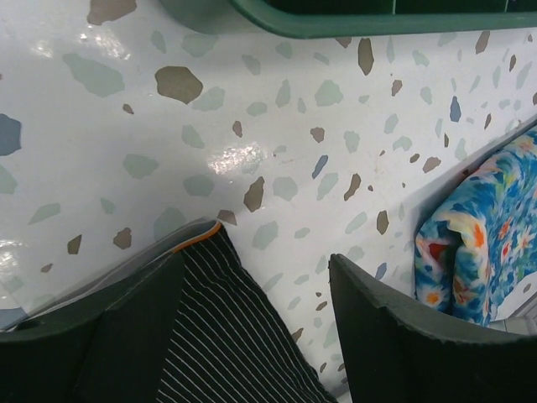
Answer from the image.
Looking at the gripper, is the cloth near (x=476, y=247) off to its left or its right?
(A) right
(B) left
-> (A) right
the striped fabric near (x=233, y=353) less than 20 centimeters from the end effector fingertips
(A) No
(B) Yes
-> (B) Yes
how much further does the gripper need to advance to be level with the cloth near (x=476, y=247)
(A) 5.1 centimeters
(B) 2.9 centimeters
(C) 1.6 centimeters
-> (A) 5.1 centimeters
